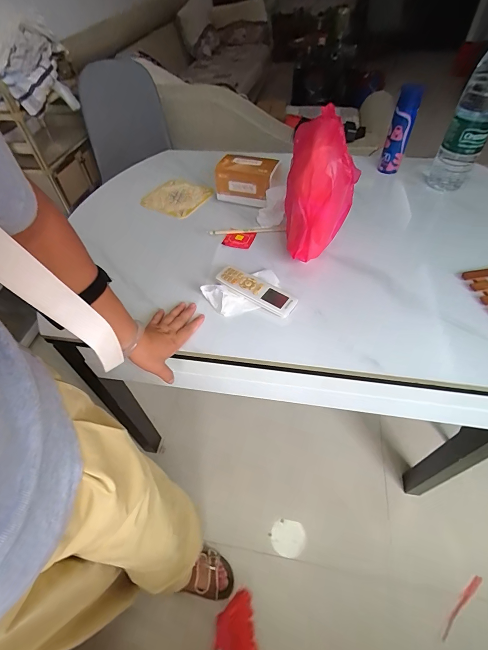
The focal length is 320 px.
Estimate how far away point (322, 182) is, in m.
0.543
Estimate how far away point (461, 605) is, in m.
0.897
